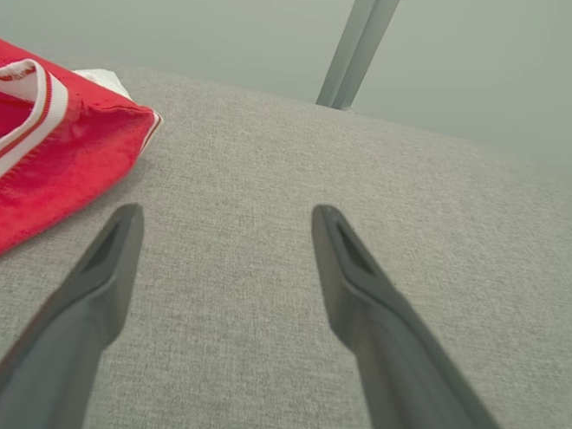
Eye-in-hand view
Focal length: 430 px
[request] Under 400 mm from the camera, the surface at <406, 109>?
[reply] no
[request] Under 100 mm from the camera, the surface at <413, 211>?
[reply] no
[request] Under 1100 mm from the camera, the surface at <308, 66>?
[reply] yes
